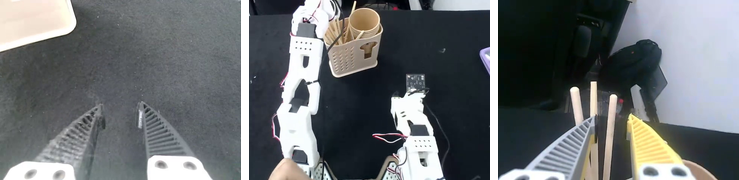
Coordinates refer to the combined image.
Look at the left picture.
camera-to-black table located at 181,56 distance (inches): 7.8
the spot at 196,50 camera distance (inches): 7.9
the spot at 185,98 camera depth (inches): 7.1
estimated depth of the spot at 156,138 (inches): 3.9
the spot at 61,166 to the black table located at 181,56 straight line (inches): 6.8
